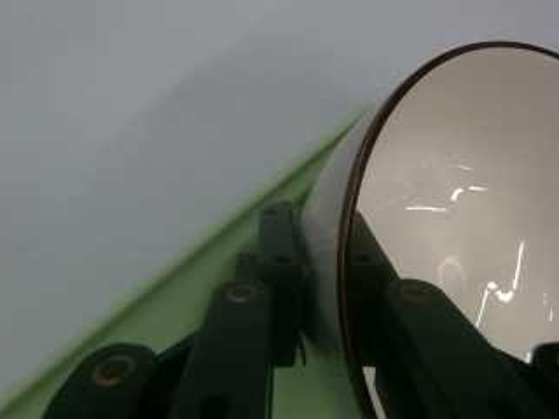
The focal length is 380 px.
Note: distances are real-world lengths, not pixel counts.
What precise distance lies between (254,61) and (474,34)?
0.381ft

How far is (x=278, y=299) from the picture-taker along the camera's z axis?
2.94 inches

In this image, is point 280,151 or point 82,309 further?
point 280,151

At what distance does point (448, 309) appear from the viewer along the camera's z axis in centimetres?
6.3

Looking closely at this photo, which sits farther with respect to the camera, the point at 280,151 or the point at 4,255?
the point at 280,151

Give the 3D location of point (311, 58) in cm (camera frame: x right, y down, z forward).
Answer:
(1.2, -5.9, 14.7)

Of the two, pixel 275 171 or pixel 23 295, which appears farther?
pixel 275 171

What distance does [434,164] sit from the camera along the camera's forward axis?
11.4 centimetres

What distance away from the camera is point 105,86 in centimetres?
11.8

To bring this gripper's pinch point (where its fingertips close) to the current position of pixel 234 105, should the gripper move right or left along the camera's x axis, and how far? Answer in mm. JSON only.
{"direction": "left", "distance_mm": 23}

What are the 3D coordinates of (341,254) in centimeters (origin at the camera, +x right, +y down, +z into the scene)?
(1.1, 0.8, 6.9)

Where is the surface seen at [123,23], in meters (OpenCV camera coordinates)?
(-0.051, -0.061, 0.123)

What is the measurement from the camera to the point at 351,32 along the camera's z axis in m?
0.16

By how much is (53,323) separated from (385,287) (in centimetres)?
9.1

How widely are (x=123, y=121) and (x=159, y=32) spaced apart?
3.4cm

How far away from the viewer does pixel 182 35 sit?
5.11 inches

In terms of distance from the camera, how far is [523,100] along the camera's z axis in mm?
93

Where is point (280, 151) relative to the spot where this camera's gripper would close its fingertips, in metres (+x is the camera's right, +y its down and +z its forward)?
(-0.007, -0.029, 0.023)

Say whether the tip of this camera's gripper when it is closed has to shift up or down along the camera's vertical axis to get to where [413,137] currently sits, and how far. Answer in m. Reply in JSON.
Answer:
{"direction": "up", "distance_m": 0.027}

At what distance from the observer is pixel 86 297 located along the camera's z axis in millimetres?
108

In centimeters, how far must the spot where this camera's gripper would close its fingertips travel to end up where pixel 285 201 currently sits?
1.6

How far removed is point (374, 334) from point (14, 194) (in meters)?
0.10

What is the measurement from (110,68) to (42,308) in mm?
75

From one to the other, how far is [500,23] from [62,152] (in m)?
0.21

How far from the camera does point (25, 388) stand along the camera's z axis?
99 millimetres
